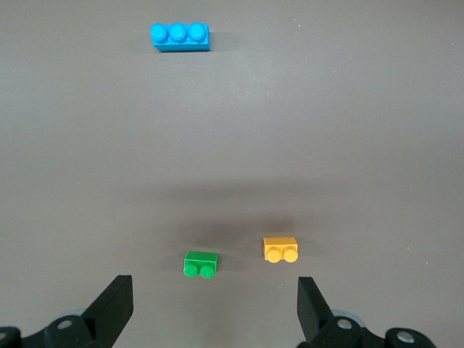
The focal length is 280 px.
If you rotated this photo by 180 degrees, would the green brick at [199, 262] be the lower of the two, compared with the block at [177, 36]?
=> No.
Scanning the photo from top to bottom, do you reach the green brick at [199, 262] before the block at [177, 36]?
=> No.
